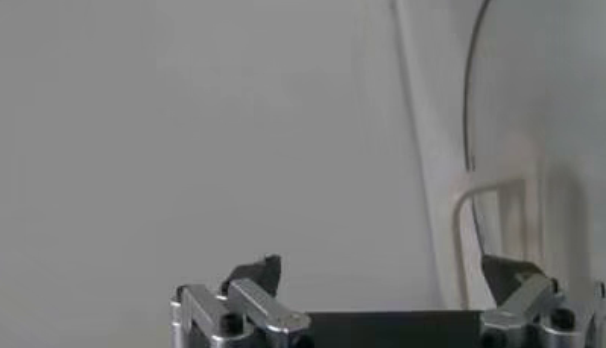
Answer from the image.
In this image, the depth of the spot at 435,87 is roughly 45cm.
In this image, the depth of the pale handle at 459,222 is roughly 45cm.
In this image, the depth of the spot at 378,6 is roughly 54cm.
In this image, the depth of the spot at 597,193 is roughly 22cm.
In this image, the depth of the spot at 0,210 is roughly 56cm.
